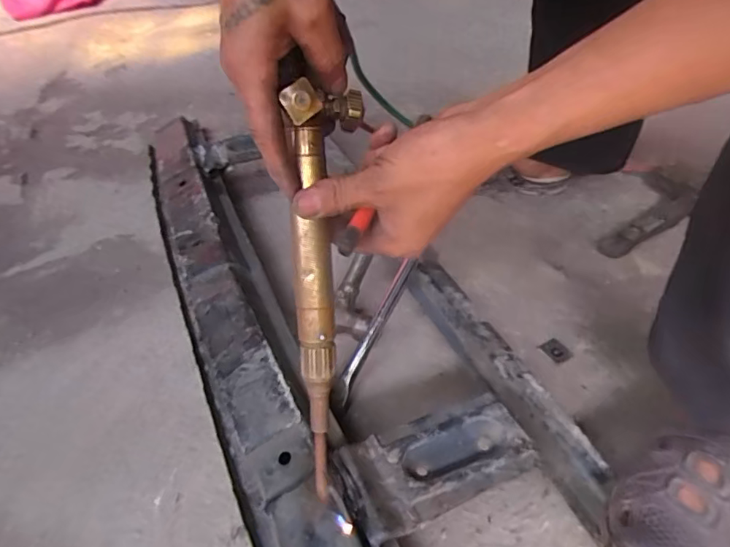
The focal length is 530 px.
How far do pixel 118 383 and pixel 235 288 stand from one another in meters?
0.225

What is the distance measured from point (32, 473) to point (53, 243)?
47.5 centimetres

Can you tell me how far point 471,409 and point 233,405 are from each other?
251 mm

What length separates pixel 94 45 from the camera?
1.756 metres

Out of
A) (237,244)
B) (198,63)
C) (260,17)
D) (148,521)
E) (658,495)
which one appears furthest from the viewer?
(198,63)

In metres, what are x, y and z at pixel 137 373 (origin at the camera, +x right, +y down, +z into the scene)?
(-0.321, 0.142, 0.754)

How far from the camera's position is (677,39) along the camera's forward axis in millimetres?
256

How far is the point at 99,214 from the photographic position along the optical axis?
1.036m

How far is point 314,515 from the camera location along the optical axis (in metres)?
0.477

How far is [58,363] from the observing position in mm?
765

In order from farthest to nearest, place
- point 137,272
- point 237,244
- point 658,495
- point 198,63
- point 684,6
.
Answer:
point 198,63 > point 137,272 > point 237,244 > point 658,495 > point 684,6

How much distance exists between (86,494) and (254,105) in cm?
53.4

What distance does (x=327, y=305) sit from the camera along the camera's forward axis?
0.370 m

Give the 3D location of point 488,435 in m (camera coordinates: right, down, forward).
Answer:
(0.127, 0.166, 0.549)

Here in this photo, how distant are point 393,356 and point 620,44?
0.536 m

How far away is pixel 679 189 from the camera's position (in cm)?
89.4

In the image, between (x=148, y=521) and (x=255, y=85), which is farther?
(x=148, y=521)

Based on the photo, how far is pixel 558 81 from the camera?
28.3 cm

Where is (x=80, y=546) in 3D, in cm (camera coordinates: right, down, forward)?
(-30.8, 29.6, 57.7)

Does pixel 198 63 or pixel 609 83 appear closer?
pixel 609 83

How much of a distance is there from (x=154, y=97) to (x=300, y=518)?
4.303ft

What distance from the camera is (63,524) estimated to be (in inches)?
23.33

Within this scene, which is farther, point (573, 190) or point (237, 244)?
point (573, 190)
